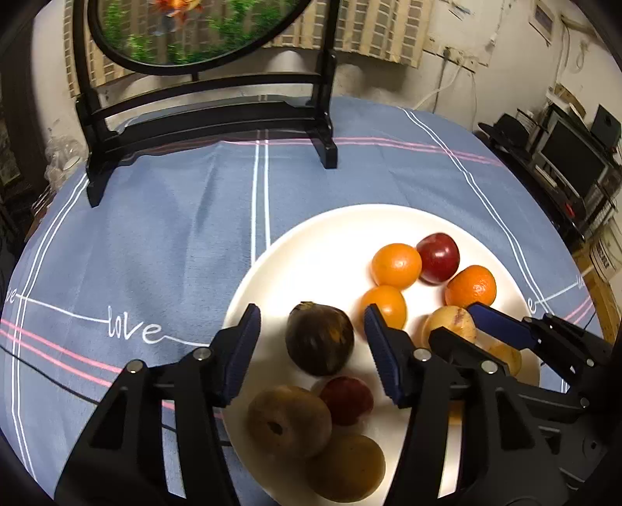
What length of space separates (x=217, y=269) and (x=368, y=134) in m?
0.307

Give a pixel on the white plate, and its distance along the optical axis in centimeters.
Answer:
[311,249], 17.9 centimeters

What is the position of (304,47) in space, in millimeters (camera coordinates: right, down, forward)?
(-23, -683, 611)

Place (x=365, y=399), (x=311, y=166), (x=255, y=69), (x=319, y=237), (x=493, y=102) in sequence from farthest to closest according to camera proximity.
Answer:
(x=493, y=102) > (x=255, y=69) > (x=311, y=166) > (x=319, y=237) > (x=365, y=399)

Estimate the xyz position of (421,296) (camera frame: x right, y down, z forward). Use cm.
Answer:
(9.3, 4.1, 18.2)

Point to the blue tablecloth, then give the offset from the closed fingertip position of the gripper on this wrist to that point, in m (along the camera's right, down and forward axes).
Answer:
(175, 234), offset (-0.126, -0.047, 0.067)

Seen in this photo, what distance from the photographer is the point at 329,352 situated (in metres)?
0.121

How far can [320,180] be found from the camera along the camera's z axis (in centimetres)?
27.9

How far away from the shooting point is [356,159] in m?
0.307

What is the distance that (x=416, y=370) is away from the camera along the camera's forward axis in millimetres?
70

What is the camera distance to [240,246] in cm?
20.2

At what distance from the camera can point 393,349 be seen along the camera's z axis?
82mm

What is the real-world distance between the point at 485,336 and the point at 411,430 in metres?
0.169

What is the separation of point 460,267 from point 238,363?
20.2 centimetres

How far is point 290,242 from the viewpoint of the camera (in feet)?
0.558

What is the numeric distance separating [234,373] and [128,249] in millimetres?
182

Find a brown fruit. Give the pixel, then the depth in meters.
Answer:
(290, 420), 0.089 meters

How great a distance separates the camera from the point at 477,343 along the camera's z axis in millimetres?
153

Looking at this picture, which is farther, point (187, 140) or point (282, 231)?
point (187, 140)
